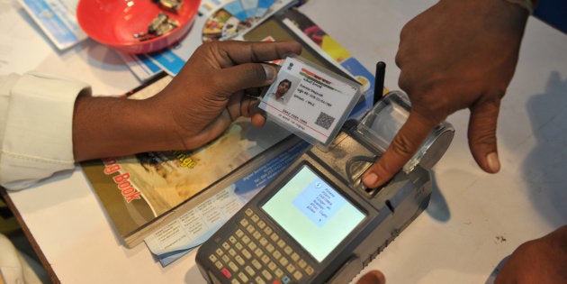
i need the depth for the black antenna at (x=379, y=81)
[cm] 68.6
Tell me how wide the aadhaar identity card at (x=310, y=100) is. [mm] 86
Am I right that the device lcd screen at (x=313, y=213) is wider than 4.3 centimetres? Yep.
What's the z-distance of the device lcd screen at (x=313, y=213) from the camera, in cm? 63.6
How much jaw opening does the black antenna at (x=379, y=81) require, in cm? 0.9
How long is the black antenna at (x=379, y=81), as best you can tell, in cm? 4.3
